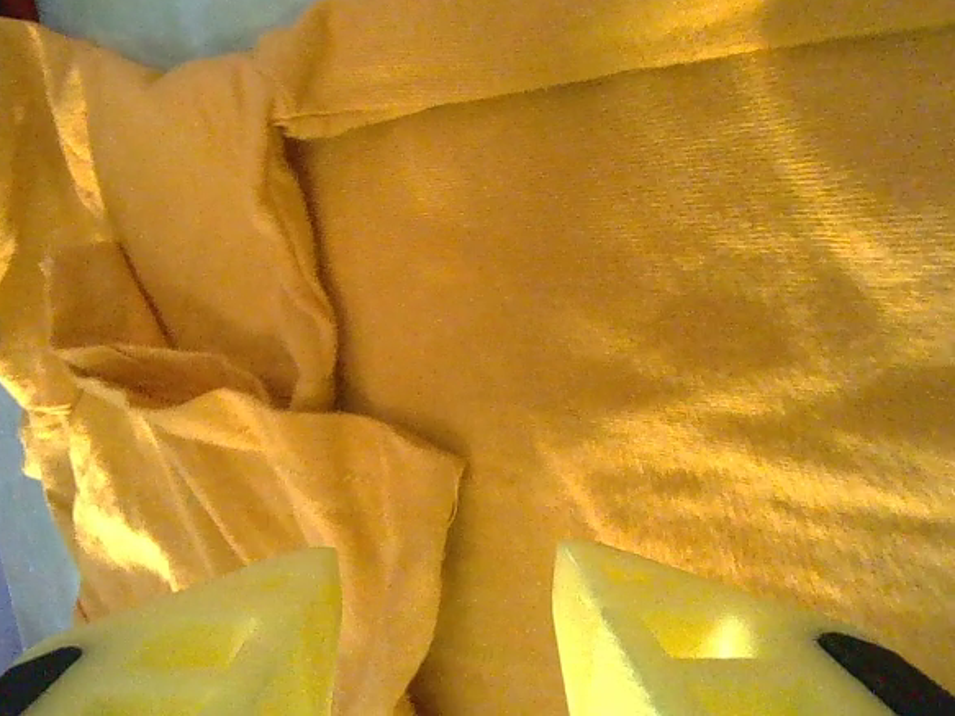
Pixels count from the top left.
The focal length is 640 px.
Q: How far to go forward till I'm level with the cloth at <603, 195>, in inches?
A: Approximately 0.9 inches.
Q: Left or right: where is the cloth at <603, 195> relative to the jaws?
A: Looks like right.
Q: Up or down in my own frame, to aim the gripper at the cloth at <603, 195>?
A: Shift up.
